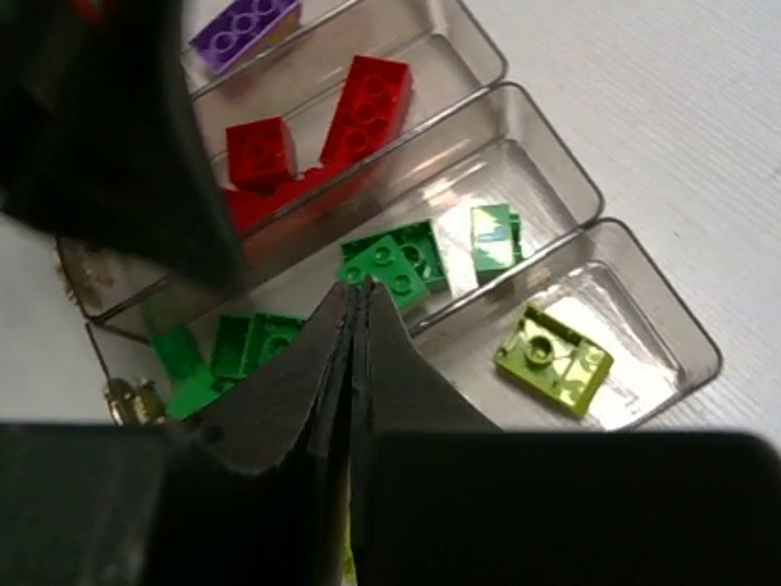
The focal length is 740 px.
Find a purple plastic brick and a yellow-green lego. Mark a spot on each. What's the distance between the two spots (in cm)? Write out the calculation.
Purple plastic brick: at (264, 14), depth ≈ 41.7 cm
Yellow-green lego: at (544, 357), depth ≈ 34.5 cm
Gap in the image plane ≈ 23.1 cm
Depth gap = 41.7 - 34.5 = 7.2 cm
Total distance = √(gap in the image plane² + depth gap²) = √(23.1² + 7.2²) = 24.2 cm
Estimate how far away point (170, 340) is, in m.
0.38
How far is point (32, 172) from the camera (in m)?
0.21
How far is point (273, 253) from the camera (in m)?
0.37
